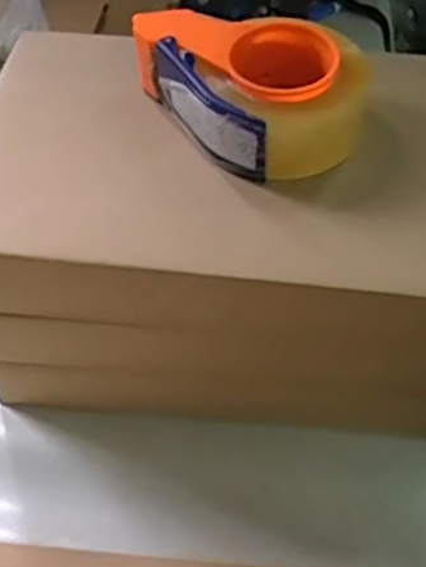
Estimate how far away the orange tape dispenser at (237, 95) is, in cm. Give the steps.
Edge pixels: (140, 83), (368, 83)
Physical size: about 16.0 cm
Apparent size = 368 - 140 = 228 px
Focal length: about 740 px
Depth = focal length * physical size / apparent size = 740 * 16.0 / 228 = 51.9 cm
